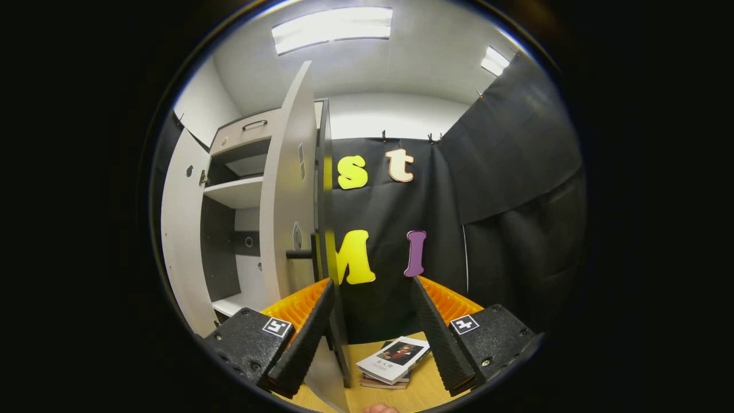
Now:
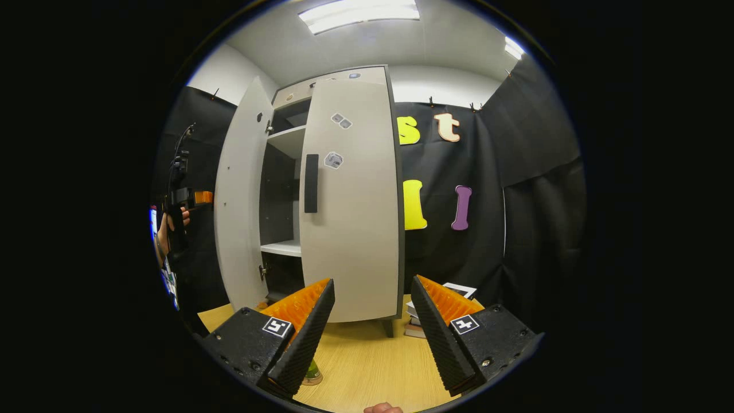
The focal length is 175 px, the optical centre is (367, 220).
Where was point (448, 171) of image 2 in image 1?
[399, 216]
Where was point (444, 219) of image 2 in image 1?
[394, 269]
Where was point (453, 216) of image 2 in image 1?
[405, 264]
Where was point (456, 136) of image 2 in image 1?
[409, 175]
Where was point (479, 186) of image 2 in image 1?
[434, 228]
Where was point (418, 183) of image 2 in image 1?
[364, 234]
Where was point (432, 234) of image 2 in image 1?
[380, 286]
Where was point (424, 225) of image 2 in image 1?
[372, 278]
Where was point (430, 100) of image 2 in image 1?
[383, 134]
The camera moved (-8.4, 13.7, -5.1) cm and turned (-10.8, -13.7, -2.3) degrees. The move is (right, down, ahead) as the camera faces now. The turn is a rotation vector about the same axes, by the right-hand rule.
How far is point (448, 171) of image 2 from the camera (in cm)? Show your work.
Match in image 1: (399, 216)
Lens distortion: too large to triangulate
Depth by eye ≈ 84.5 cm
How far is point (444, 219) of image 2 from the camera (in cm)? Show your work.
Match in image 1: (394, 269)
Lens distortion: too large to triangulate
Depth by eye ≈ 86.1 cm
